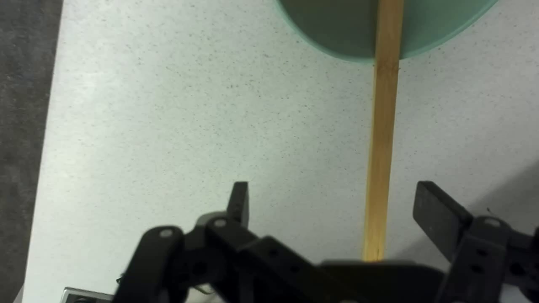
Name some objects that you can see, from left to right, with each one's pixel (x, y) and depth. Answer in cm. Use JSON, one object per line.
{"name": "green bowl", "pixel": [345, 29], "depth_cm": 22.8}
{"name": "wooden stick", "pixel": [390, 12], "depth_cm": 20.1}

